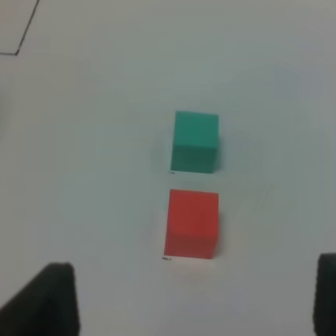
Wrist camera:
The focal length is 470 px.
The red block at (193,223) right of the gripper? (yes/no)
Yes

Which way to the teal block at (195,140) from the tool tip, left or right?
right

